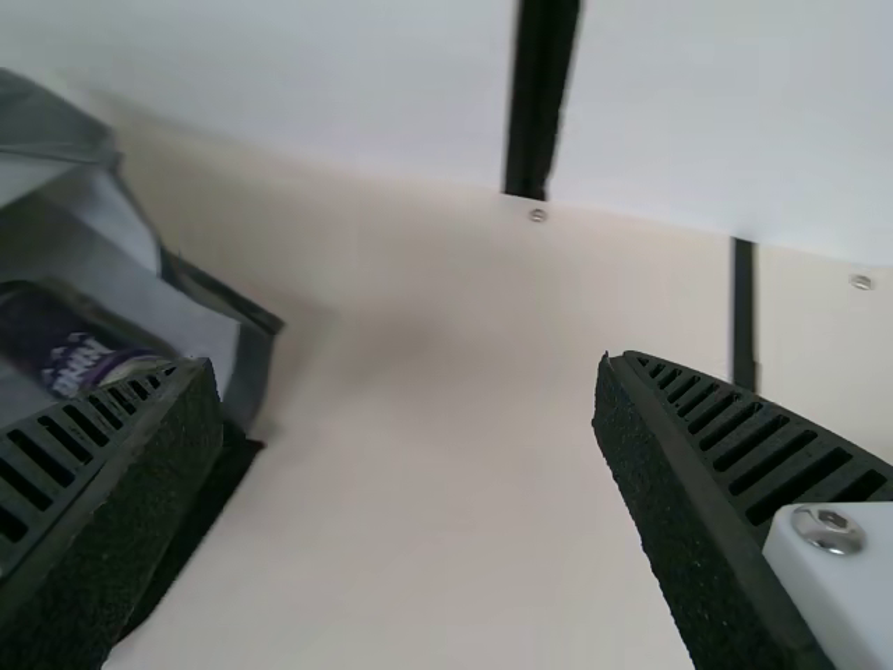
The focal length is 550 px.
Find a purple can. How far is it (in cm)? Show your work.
Location: (63, 349)
Opposite edges: (45, 387), (86, 317)
Size in pixels = √((86 − 45)² + (387 − 317)²) = 81 px
Real size ≈ 4.9 cm
Distance from the camera = focal length × real size / size in pixels = 550 × 4.9 / 81 = 33.3 cm
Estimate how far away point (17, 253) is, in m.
0.372
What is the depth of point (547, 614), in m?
0.308
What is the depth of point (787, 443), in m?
0.078
